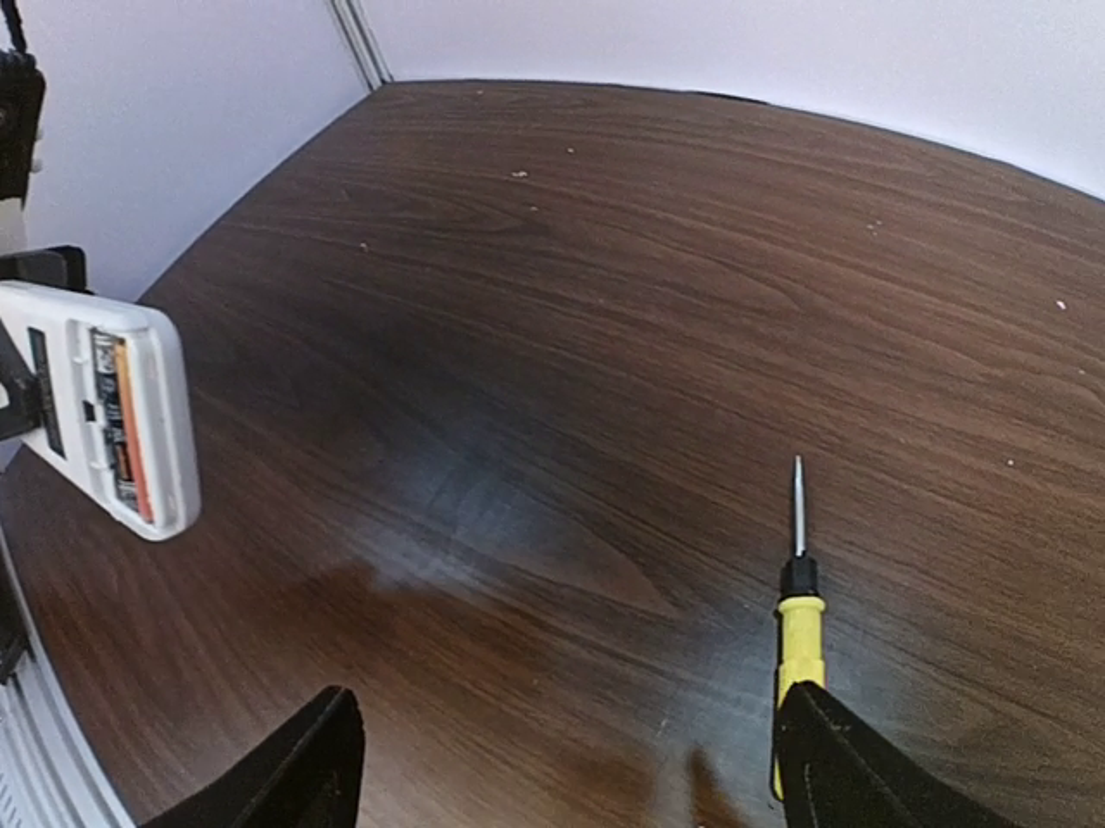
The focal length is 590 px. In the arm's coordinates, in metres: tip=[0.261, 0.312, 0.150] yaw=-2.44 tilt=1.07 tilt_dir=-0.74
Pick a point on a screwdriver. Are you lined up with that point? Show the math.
Screwdriver: pixel (800, 602)
Going straight down, the gripper lands at: (653, 755)
Gap right in the image ≈ 0.064 m
Gap up in the image ≈ 0.052 m
Image right, in the arm's axes = (cos(yaw), sin(yaw)) = (cos(-2.44), sin(-2.44)) = (-0.764, -0.645)
Image up, in the arm's axes = (-sin(yaw), cos(yaw)) = (0.645, -0.764)
Move = gap right * image right + gap up * image up = 0.064 * (-0.764, -0.645) + 0.052 * (0.645, -0.764) = (-0.015, -0.081) m
Target = tip + move = (0.261, 0.312) + (-0.015, -0.081) = (0.246, 0.231) m
Length of the move = sqrt((-0.015)^2 + (-0.081)^2) = 0.082 m
Lined up (within 0.02 m)? 0.082 >= 0.02, so no
